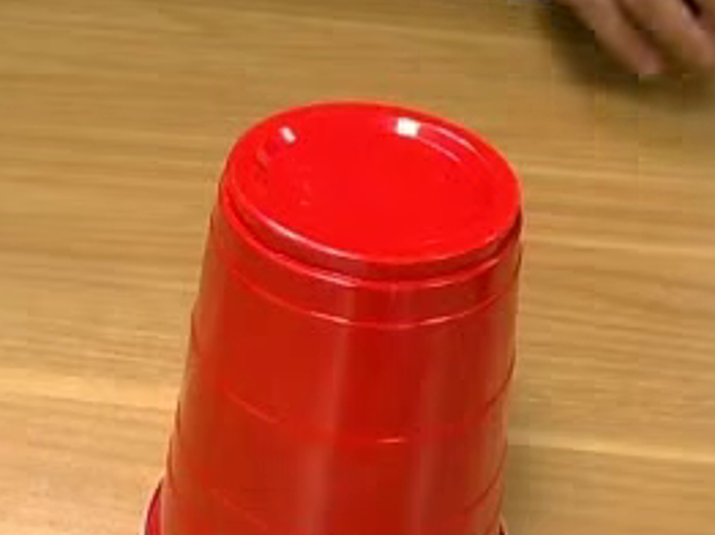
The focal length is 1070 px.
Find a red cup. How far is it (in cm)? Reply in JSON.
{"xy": [323, 525], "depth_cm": 22.1}
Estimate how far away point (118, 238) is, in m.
0.382
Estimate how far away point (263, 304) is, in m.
0.205
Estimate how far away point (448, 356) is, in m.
0.209
